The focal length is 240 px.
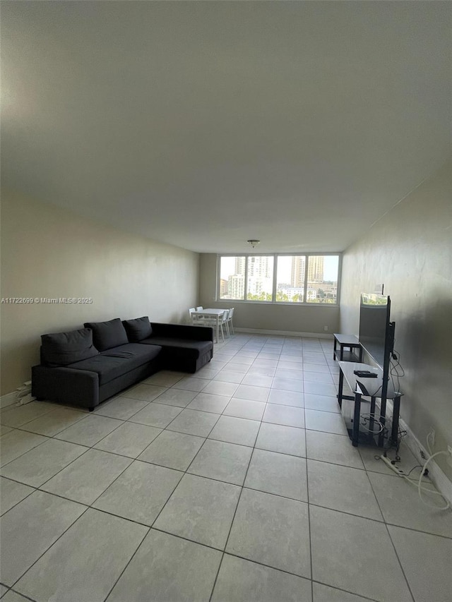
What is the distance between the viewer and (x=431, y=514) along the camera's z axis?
60.4 inches

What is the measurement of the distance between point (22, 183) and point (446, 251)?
386 centimetres

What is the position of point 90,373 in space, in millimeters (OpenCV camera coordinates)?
(-1499, 806, 2664)

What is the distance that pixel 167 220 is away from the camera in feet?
12.2

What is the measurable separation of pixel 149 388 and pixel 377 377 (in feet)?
9.10

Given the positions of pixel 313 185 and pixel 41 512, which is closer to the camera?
pixel 41 512

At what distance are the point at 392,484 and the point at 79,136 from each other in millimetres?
3287

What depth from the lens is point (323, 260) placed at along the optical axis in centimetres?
675

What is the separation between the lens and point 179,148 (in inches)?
67.4

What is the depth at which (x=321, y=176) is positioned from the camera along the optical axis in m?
2.09

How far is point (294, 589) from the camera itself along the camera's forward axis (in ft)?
3.71

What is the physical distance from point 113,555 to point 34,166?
2836mm

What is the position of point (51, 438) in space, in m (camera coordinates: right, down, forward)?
(-1.59, 1.25, 2.18)

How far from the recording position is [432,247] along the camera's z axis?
1961 millimetres

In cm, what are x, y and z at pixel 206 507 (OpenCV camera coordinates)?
(-13, 133, 155)

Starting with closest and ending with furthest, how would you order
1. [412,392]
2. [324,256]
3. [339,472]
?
[339,472] < [412,392] < [324,256]

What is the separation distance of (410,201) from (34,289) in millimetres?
4302

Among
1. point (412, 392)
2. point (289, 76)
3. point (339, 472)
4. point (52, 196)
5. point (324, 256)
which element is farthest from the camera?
point (324, 256)

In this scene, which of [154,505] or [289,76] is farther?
[154,505]

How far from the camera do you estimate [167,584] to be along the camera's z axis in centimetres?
115

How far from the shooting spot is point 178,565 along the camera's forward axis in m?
1.22

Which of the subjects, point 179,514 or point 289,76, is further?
point 179,514

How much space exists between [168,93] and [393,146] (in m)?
1.48
